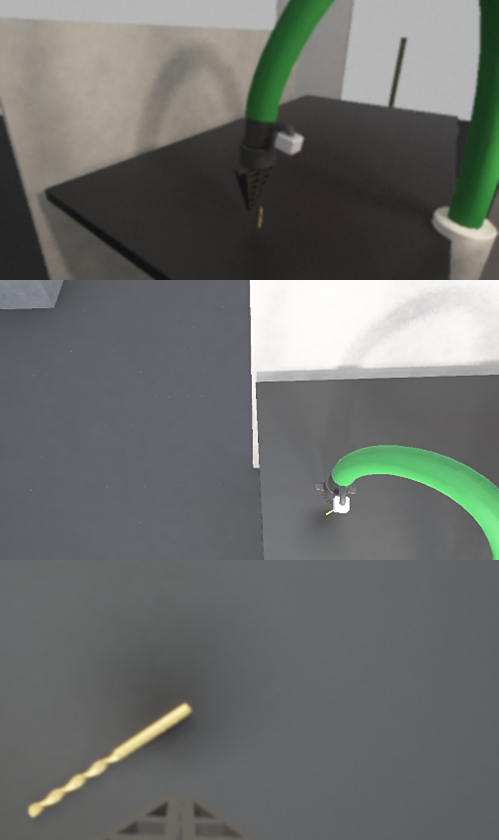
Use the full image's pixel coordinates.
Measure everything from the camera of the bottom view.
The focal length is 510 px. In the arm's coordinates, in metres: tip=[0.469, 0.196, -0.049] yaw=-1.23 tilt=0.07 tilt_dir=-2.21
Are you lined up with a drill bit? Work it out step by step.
Drill bit: at (115, 755)
Spot straight below the gripper: (178, 775)
Error right in the image ≈ -0.021 m
Error up in the image ≈ 0.007 m
Image right, in the arm's axes = (cos(yaw), sin(yaw)) = (cos(-1.23), sin(-1.23)) = (0.334, -0.942)
Image up, in the arm's axes = (-sin(yaw), cos(yaw)) = (0.942, 0.334)
Move = error right × image right + error up × image up = -0.021 × (0.334, -0.942) + 0.007 × (0.942, 0.334) = (0.000, 0.022) m
Target = tip + move = (0.469, 0.196) + (0.000, 0.022) = (0.469, 0.218) m
Length of the move = √(0.000² + 0.022²) = 0.022 m
Lined up (within 0.02 m)? 0.022 ≥ 0.02, so no
